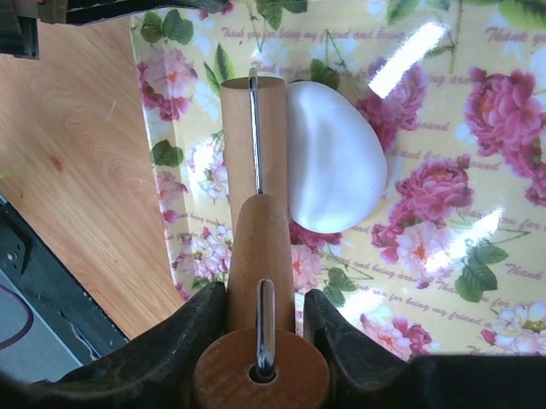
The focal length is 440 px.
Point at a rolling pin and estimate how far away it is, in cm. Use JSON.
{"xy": [259, 393], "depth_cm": 8.2}
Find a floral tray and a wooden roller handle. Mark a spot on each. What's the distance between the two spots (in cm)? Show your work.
Floral tray: pixel (529, 249), depth ≈ 19.5 cm
Wooden roller handle: pixel (261, 260), depth ≈ 14.0 cm
Offset in the image plane ≈ 11.8 cm
Depth offset = 19.5 - 14.0 = 5.5 cm
Total distance = √(offset in the image plane² + depth offset²) = √(11.8² + 5.5²) = 13.0 cm
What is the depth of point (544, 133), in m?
0.17
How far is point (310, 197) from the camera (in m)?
0.22
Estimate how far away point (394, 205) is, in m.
0.22
